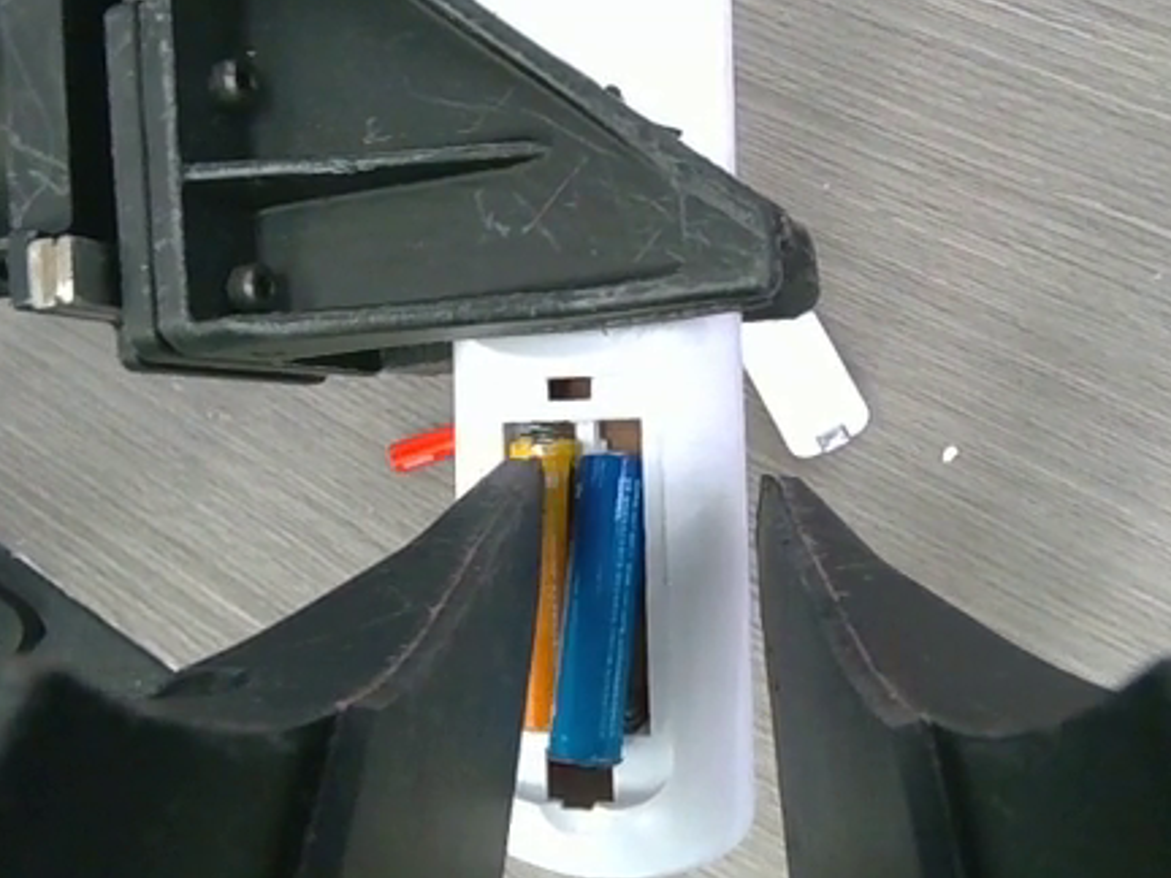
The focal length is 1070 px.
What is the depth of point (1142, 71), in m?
0.336
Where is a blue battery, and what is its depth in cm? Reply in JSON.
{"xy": [597, 640], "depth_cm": 14.6}
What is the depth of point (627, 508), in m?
0.151
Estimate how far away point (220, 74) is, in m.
0.148
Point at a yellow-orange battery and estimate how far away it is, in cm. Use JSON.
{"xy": [557, 448], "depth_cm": 15.5}
